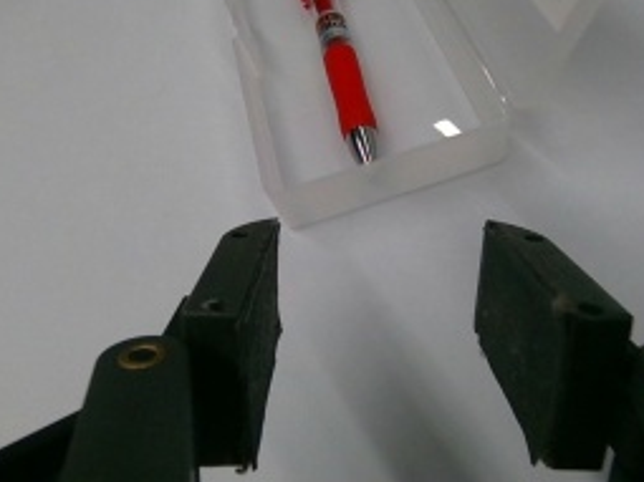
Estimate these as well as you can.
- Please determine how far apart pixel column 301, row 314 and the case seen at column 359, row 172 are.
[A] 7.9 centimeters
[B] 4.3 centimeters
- [B]
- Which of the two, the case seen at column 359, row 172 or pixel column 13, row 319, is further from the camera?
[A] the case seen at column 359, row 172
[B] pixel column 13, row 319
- [B]
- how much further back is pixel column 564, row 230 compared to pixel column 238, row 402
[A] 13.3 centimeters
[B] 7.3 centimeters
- [B]
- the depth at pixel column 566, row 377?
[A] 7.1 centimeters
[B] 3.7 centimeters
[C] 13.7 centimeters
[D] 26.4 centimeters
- [A]
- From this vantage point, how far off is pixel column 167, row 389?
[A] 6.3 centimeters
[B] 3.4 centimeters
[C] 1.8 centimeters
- [A]
